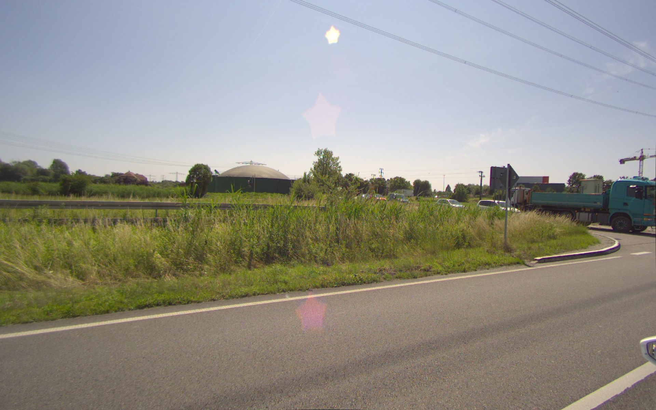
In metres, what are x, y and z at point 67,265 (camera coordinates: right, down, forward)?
(-5.12, 1.08, 6.54)

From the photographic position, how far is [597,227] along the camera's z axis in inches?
886

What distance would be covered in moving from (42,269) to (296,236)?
529cm

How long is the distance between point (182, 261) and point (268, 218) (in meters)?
2.53

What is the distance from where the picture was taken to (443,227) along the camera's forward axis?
12.3 metres

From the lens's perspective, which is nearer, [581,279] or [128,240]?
[581,279]

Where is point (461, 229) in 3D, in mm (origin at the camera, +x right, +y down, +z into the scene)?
(4926, 793, 12633)

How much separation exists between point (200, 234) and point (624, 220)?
85.2 feet

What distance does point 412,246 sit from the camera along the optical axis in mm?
10567

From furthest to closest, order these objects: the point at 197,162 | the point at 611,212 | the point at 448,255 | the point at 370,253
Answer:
the point at 197,162 > the point at 611,212 > the point at 370,253 > the point at 448,255

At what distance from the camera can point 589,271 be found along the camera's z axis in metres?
8.03

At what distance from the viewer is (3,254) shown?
5.97m

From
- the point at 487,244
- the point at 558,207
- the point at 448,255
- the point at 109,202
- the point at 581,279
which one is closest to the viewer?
the point at 581,279

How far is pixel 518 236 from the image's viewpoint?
13.3 metres

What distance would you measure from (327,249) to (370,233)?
2314 millimetres

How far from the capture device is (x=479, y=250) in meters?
9.83

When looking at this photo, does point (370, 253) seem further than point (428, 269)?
Yes

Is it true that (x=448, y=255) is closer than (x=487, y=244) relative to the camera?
Yes

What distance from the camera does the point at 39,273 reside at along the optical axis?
6.00m

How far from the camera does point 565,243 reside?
1190 centimetres

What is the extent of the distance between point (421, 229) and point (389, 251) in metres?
2.20

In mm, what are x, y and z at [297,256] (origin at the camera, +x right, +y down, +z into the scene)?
(-848, 1228, 8720)

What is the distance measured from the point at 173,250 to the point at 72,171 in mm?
74730
